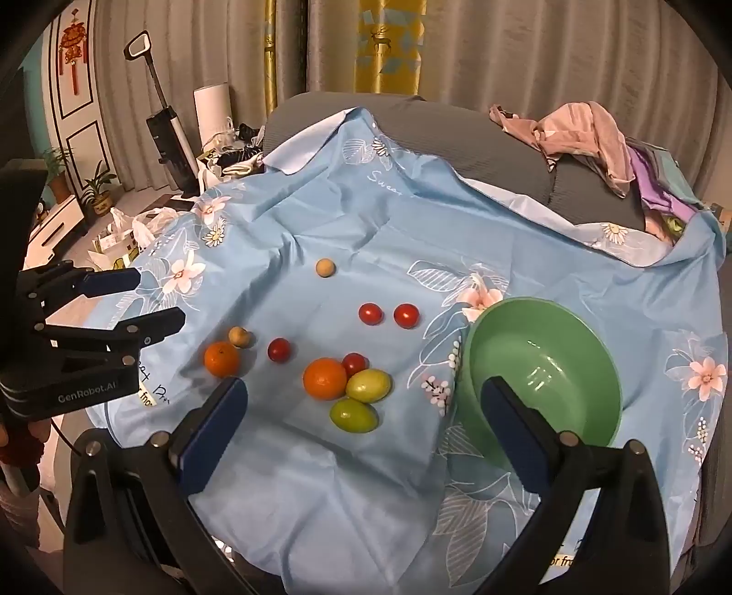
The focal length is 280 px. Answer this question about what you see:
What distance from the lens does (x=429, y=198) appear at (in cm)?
59.1

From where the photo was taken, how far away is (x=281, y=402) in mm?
280

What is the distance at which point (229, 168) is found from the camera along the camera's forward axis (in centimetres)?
66.5

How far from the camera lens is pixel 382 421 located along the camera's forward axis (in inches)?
10.56

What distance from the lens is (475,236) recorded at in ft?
1.647

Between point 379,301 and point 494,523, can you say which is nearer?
point 494,523

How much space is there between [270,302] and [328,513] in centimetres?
27.9

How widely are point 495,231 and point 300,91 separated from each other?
982 mm

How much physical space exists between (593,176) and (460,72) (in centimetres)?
60.6

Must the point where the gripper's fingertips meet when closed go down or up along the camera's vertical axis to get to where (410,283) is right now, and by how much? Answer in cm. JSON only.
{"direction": "up", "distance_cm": 5.9}

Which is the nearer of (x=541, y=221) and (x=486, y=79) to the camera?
(x=541, y=221)

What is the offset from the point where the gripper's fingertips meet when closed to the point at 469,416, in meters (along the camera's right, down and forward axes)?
(0.091, 0.069, 0.097)

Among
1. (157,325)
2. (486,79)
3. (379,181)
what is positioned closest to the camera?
(157,325)

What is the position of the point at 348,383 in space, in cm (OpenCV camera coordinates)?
(-1.9, 8.5, 27.7)

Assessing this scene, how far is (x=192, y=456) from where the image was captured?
0.062 meters

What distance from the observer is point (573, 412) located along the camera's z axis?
0.260 m

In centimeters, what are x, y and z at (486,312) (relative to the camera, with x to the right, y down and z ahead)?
(12.4, 1.4, 27.6)

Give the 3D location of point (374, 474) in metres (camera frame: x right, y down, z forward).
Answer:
(0.006, 0.152, 0.209)

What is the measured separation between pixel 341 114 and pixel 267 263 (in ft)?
1.403

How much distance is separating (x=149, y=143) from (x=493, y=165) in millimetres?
2061

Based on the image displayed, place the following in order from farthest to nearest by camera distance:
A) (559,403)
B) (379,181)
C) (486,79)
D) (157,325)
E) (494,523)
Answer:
(486,79) → (379,181) → (559,403) → (494,523) → (157,325)

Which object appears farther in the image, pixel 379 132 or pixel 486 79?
pixel 486 79

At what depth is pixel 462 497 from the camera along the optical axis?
210 millimetres

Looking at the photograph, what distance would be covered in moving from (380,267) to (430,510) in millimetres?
315

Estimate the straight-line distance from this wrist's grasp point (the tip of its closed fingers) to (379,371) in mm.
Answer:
159

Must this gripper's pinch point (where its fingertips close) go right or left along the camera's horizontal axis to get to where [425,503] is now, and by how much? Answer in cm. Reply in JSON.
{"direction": "right", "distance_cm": 4.8}

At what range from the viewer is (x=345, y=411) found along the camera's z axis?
0.833 ft
